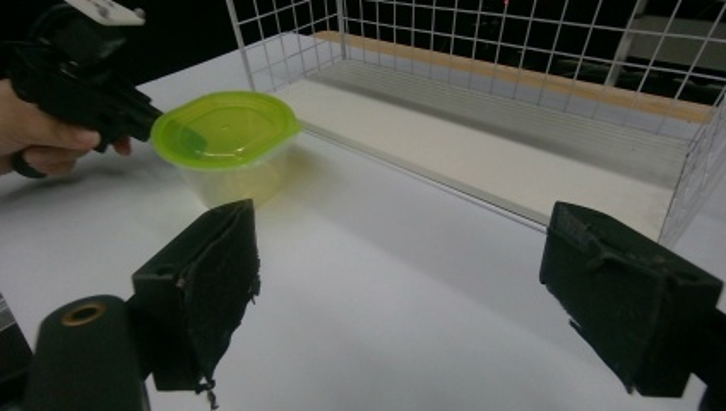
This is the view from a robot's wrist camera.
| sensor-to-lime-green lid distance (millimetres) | 320 |
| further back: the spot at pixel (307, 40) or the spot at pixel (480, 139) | spot at pixel (307, 40) |
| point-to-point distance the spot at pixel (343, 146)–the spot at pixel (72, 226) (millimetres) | 239 |
